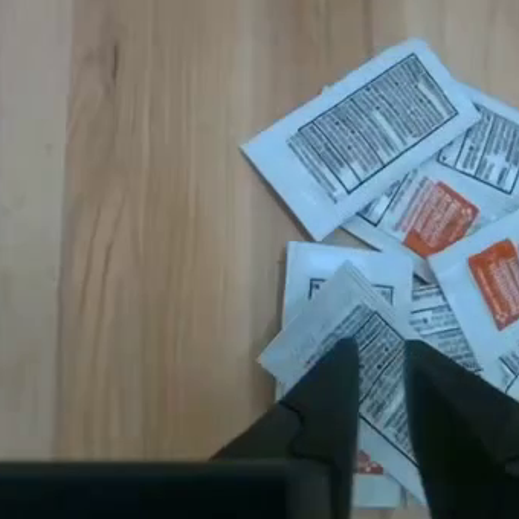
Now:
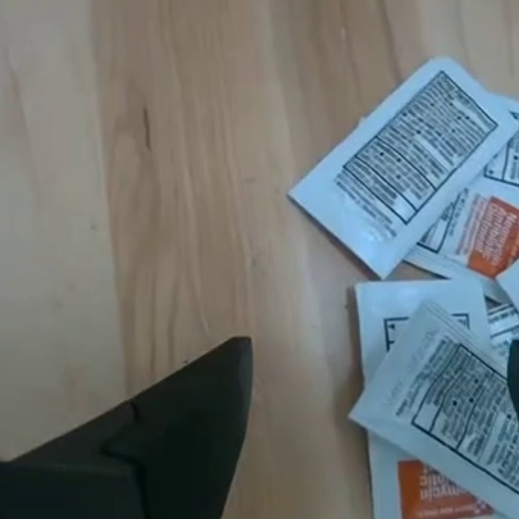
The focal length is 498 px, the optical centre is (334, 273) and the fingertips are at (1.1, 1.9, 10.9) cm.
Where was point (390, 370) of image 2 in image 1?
[304, 324]
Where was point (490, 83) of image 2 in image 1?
[460, 72]
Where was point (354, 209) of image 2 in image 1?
[301, 172]
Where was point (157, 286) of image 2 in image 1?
[102, 211]
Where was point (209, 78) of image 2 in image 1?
[184, 25]
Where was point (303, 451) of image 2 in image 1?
[212, 384]
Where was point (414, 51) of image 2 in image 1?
[390, 30]
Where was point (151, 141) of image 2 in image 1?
[118, 74]
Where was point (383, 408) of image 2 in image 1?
[291, 358]
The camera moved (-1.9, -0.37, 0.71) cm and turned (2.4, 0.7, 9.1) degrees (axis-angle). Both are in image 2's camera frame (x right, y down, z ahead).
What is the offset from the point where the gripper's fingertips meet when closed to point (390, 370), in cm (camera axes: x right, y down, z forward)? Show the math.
In image 1: (304, 324)
Lens distortion: small
With the camera's turn undone = (304, 324) rotated by (-2.4, -0.7, -9.1) degrees = (308, 350)
Shift in x = 308 − 390 = -82 px
Pixels from centre = 308 − 334 = -26 px
Depth = (focal length × move right − pixels from centre × move ahead) / shift = (498 × (-1.9) − (-26) × 0.71) / (-82) = (-946.2 − (-18.46)) / (-82) = -927.74 / (-82) = 11.3 cm
Right of the camera = (x − centre x) × depth / focal length = (390 − 334) × 11.3 / 498 = 1.3 cm
Down from the camera = (y − centre y) × depth / focal length = (370 − 273) × 11.3 / 498 = 2.2 cm
Offset = (right, down, depth) − fingertips = (1.3, 2.2, 11.3) − (1.1, 1.9, 10.9) = (0.2, 0.3, 0.4) cm
Between the fingers? yes
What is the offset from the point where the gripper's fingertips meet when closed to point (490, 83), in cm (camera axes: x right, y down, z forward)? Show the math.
In image 1: (460, 72)
Lens distortion: small
With the camera's turn undone = (460, 72) rotated by (-2.4, -0.7, -9.1) degrees = (420, 80)
Shift in x = 420 − 490 = -70 px
Pixels from centre = 420 − 334 = 86 px
Depth = (focal length × move right − pixels from centre × move ahead) / shift = (498 × (-1.9) − 86 × 0.71) / (-70) = (-946.2 − 61.06) / (-70) = -1007.26 / (-70) = 14.4 cm
Right of the camera = (x − centre x) × depth / focal length = (490 − 334) × 14.4 / 498 = 4.5 cm
Down from the camera = (y − centre y) × depth / focal length = (83 − 273) × 14.4 / 498 = -5.5 cm
Offset = (right, down, depth) − fingertips = (4.5, -5.5, 14.4) − (1.1, 1.9, 10.9) = (3.4, -7.4, 3.5) cm
Between the fingers? no
